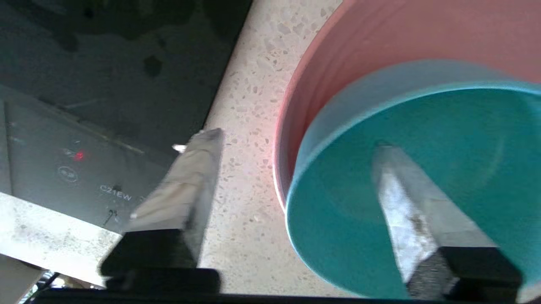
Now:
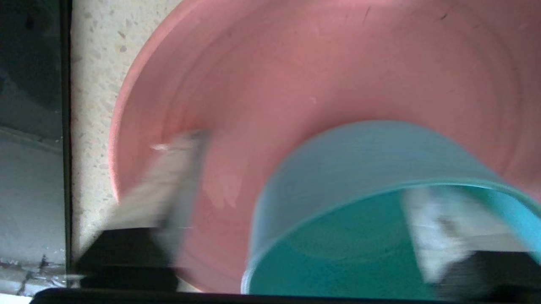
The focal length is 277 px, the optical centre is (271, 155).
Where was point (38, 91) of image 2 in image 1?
[217, 23]
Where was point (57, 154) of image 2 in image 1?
[207, 90]
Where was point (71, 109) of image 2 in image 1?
[234, 46]
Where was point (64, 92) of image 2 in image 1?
[239, 27]
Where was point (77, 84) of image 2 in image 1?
[249, 21]
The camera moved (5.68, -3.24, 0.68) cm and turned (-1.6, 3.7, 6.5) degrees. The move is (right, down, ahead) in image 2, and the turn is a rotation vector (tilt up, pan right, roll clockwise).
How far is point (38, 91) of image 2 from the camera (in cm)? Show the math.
Same point in image 1: (217, 23)
Lens distortion: small
Corrected for the turn = (217, 23) rotated by (1.6, -3.7, -6.5) degrees = (182, 19)
Shift in x = 182 − 38 = 144 px
Pixels from centre = 182 − 271 = -89 px
Depth = (focal length × move right − pixels from centre × move ahead) ÷ shift = (277 × 5.68 − (-89) × 0.68) ÷ 144 = (1573.36 − (-60.52)) ÷ 144 = 1633.88 ÷ 144 = 11.3 cm
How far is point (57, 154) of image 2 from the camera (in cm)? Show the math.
Same point in image 1: (207, 90)
Lens distortion: small
Corrected for the turn = (207, 90) rotated by (1.6, -3.7, -6.5) degrees = (180, 89)
Shift in x = 180 − 57 = 123 px
Pixels from centre = 180 − 271 = -91 px
Depth = (focal length × move right − pixels from centre × move ahead) ÷ shift = (277 × 5.68 − (-91) × 0.68) ÷ 123 = (1573.36 − (-61.88)) ÷ 123 = 1635.24 ÷ 123 = 13.3 cm
